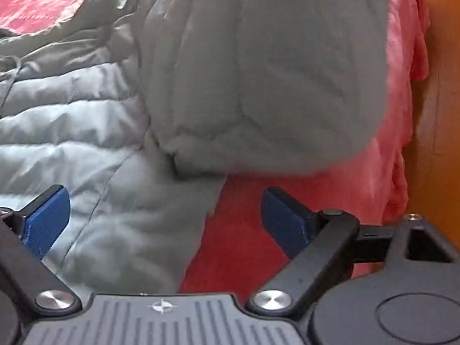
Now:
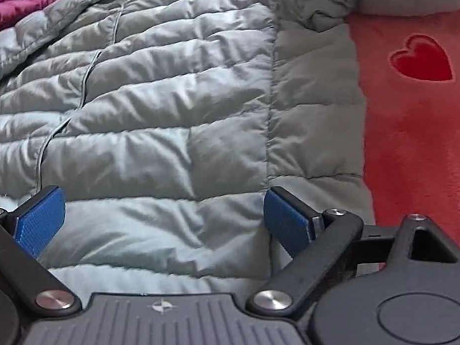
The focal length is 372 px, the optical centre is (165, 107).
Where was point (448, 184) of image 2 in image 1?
hidden
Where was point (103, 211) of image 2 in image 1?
out of view
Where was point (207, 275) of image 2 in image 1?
out of view
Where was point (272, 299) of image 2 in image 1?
on the gripper
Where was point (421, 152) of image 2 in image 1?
hidden
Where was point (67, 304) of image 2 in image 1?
on the gripper
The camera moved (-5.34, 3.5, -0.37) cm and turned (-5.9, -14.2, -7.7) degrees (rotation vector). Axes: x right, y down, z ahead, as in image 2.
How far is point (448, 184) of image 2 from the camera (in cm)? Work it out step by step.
Same point in image 1: hidden, so can't triangulate
Depth: about 14.3 cm
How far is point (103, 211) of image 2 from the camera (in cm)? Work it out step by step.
Same point in image 1: out of view, so can't triangulate
Depth: about 19.6 cm
